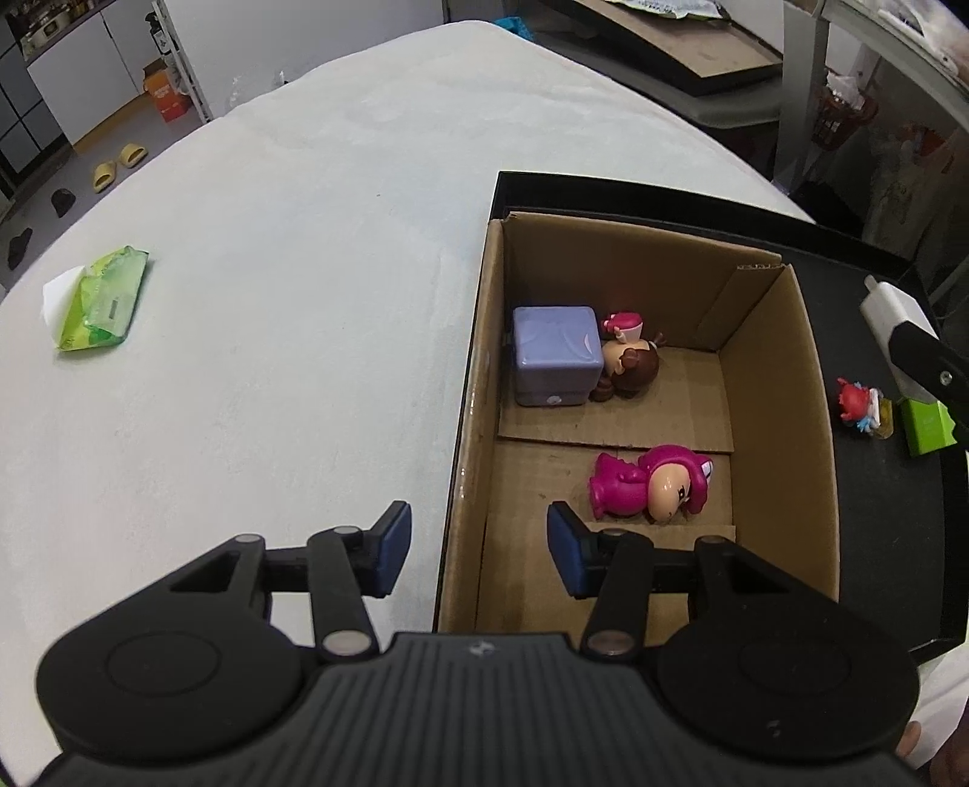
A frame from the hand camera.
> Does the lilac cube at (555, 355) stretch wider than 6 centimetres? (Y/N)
N
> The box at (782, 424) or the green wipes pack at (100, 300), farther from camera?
green wipes pack
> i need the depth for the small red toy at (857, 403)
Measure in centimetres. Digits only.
22.7
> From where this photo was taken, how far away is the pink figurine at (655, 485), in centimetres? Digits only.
20.6
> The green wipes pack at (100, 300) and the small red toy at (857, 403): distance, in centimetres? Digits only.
59.5
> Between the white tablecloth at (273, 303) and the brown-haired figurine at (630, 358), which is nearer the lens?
brown-haired figurine
